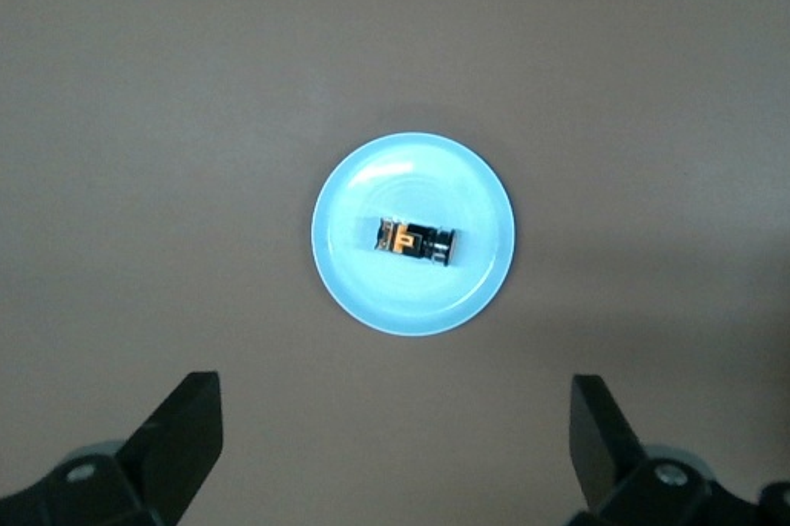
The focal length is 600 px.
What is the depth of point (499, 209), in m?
0.548
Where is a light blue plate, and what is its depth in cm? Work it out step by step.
Position in the image: (425, 180)
Opposite edges: (312, 234), (514, 234)
Span in pixels = 514 − 312 = 202 px
Physical span ≈ 18.7 cm
Distance = focal length × physical span ÷ span in pixels = 600 × 18.7 ÷ 202 = 55.5 cm
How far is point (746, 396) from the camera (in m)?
0.546
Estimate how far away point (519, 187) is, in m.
0.561
